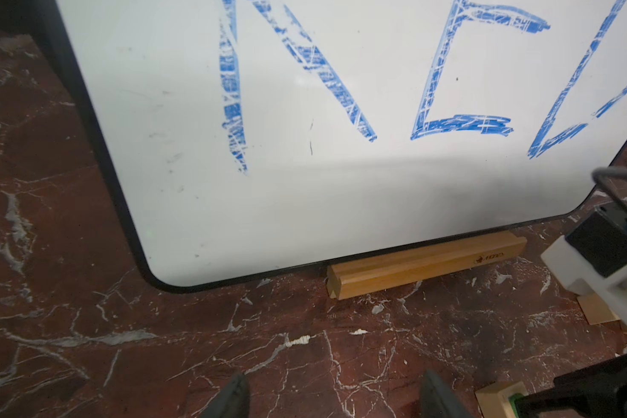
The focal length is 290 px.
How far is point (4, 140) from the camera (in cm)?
24.8
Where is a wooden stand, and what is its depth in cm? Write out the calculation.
Position in the image: (425, 265)
Opposite edges: (423, 247), (429, 278)
Size in the image = √((429 − 423)² + (278 − 247)²) = 32 px
True size ≈ 2.5 cm
Distance = focal length × true size / size in the image = 290 × 2.5 / 32 = 22.7 cm
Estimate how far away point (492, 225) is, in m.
0.271
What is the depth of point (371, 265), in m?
0.224
